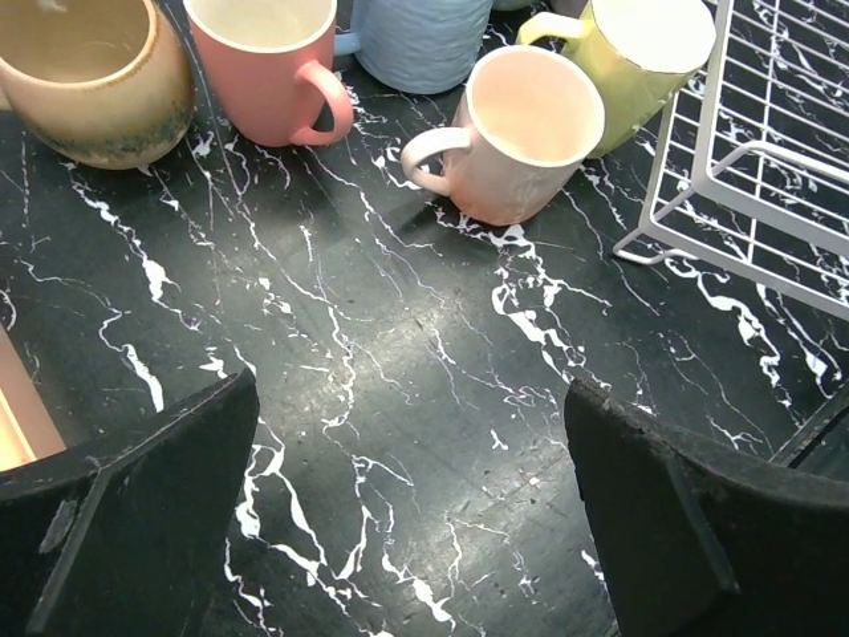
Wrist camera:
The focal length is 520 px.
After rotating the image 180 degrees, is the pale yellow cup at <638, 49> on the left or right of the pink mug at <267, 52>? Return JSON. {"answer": "left"}
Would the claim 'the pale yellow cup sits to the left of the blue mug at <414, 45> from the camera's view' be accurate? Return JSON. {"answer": "no"}
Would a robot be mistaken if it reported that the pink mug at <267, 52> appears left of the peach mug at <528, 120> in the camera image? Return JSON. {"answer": "no"}
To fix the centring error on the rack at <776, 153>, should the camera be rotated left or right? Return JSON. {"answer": "right"}
